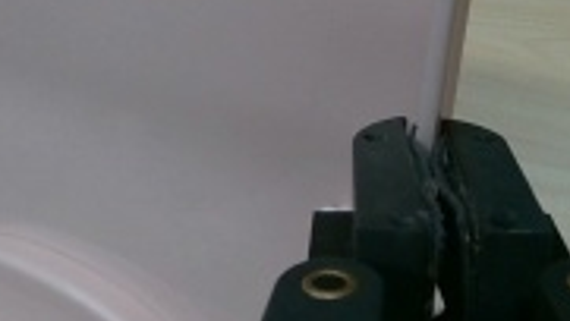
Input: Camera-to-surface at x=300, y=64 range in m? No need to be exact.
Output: 0.15
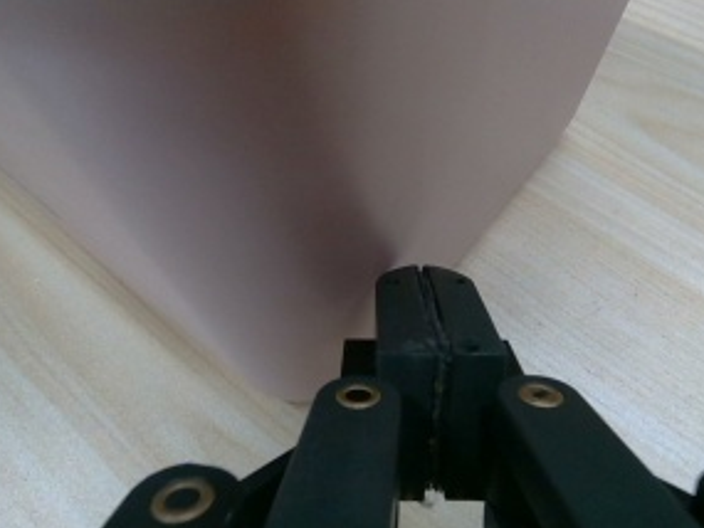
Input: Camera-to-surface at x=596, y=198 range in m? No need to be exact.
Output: 0.18
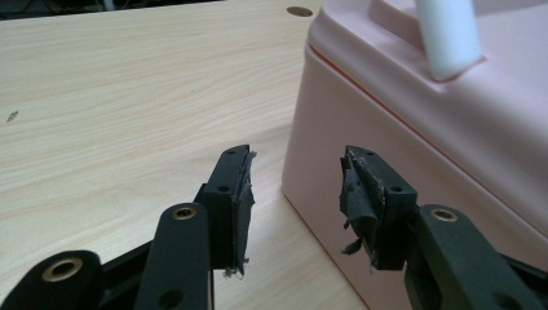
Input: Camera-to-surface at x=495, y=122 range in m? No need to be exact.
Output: 0.09
